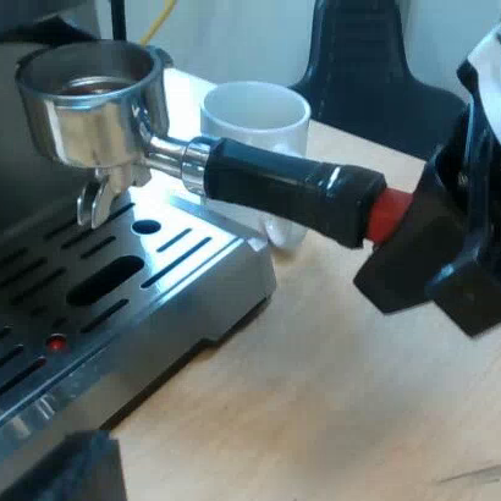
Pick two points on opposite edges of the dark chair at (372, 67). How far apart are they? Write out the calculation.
Actual size ≈ 25.8 cm
Edges: (312, 45), (460, 99)
Size in pixels = √((460 - 312)² + (99 - 45)²) = 158 px
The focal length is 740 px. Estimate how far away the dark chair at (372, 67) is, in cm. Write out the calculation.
Depth = focal length × actual size / size in pixels = 740 × 25.8 / 158 = 120.8 cm
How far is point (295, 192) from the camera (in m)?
0.295
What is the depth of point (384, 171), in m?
0.680
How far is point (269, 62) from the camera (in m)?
1.506
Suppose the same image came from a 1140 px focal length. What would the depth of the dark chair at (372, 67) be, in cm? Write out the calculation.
Depth = focal length × actual size / size in pixels = 1140 × 25.8 / 158 = 186.2 cm
